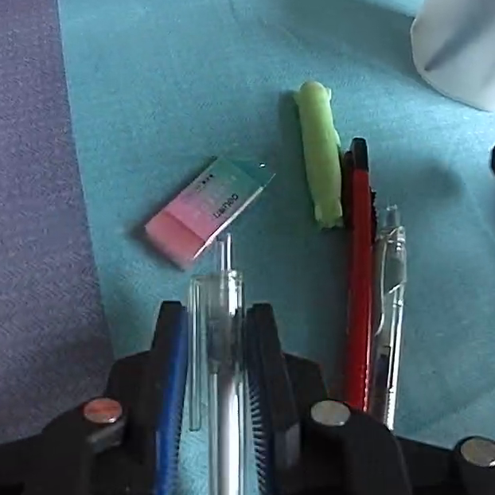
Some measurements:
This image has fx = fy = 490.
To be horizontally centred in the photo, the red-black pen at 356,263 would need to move left.
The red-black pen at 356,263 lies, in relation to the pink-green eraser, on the right side of it in the image.
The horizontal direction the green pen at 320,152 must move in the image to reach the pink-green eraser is left.
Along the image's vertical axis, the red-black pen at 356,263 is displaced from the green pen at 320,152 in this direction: down.
